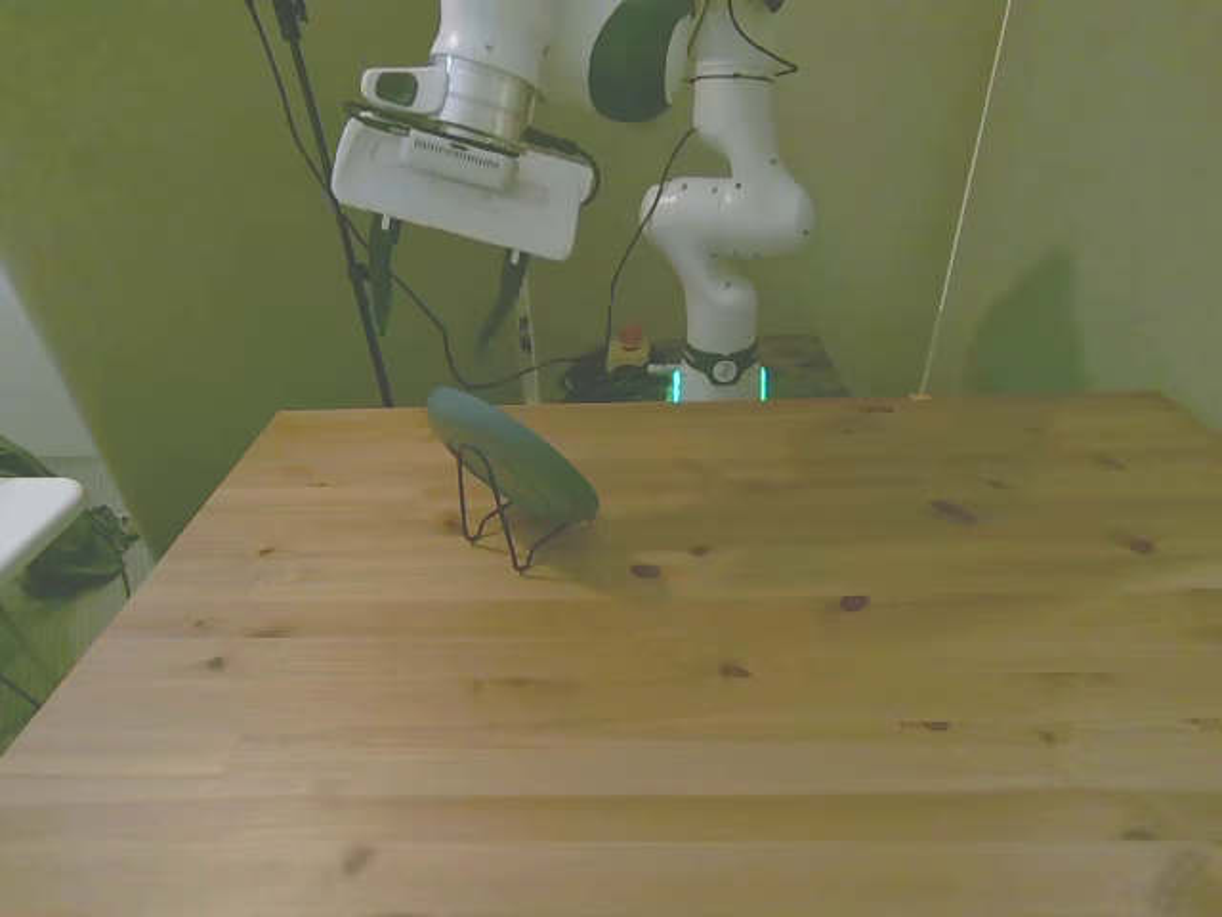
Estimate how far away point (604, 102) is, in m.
0.623
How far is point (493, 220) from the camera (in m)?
0.607
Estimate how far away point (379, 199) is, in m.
0.596
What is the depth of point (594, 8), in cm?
59.4
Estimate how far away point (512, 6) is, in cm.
54.2
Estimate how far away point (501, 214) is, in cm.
60.7
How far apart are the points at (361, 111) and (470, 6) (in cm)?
11.3
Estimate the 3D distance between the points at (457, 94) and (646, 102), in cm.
15.9
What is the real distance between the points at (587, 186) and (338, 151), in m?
0.197
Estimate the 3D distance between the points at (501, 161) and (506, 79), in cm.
6.0
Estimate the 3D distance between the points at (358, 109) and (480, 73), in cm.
10.0
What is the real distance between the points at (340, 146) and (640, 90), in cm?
24.3
